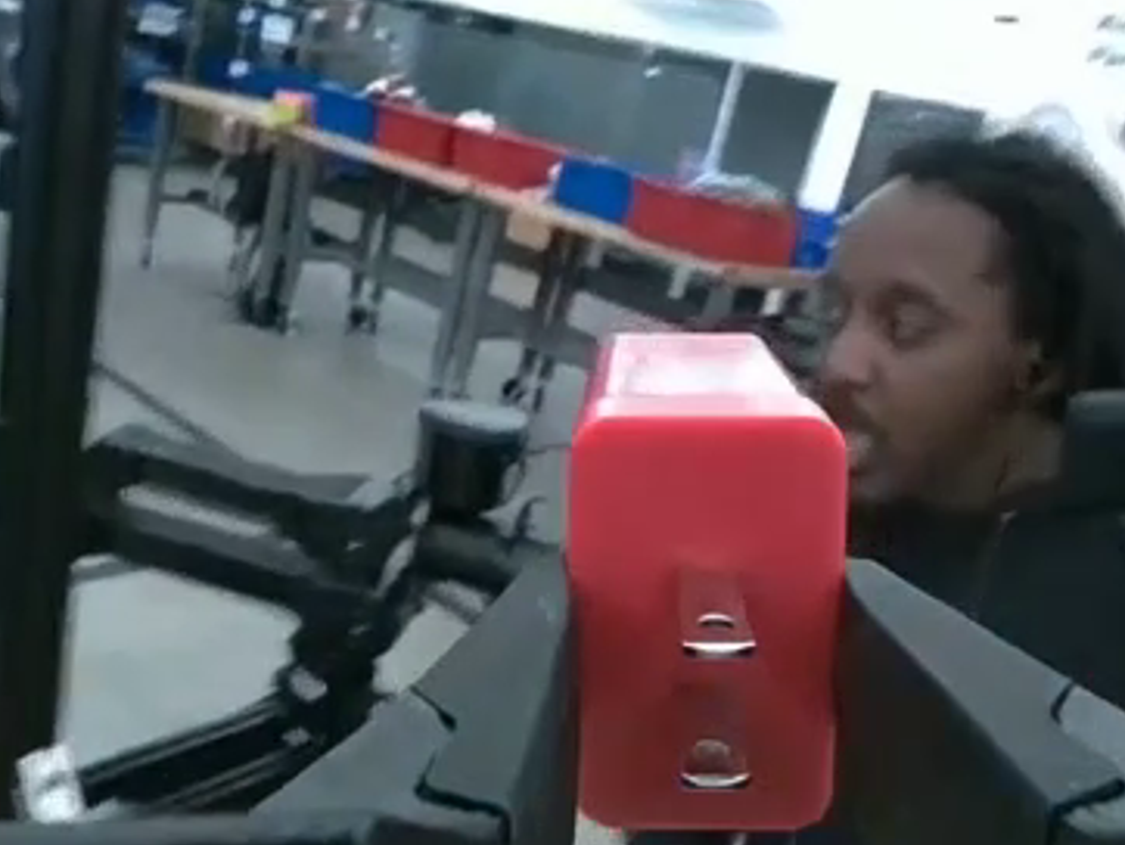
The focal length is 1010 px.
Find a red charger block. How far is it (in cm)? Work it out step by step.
Pixel: (703, 554)
Endpoints: (569, 578), (842, 586)
Span in the image = sqrt((842 - 569)**2 + (586 - 578)**2) = 273 px
Real span ~ 2.6 cm
Depth = focal length * real span / span in the image = 1010 * 2.6 / 273 = 9.6 cm
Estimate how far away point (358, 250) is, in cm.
459.9
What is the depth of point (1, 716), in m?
0.520
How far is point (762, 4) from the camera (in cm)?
457.8
